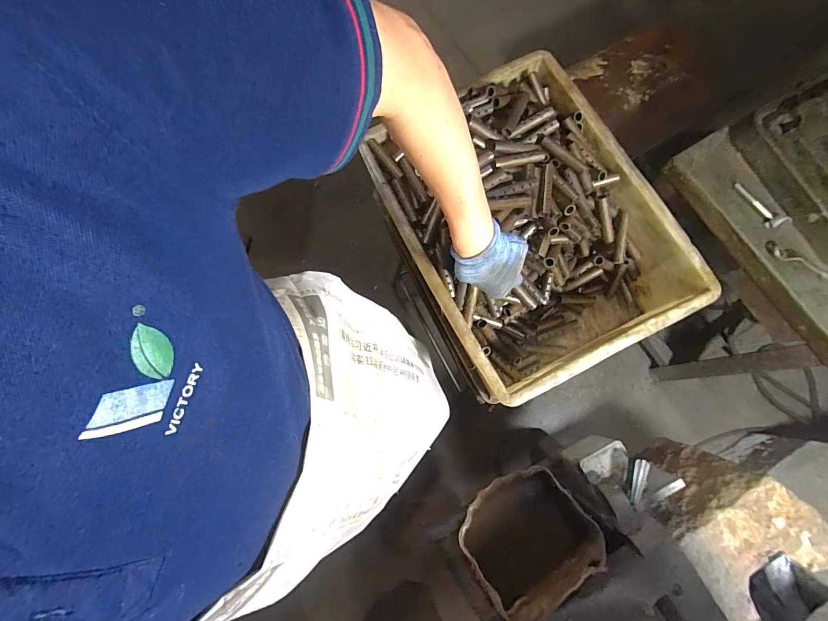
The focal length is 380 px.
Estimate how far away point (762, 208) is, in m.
0.733
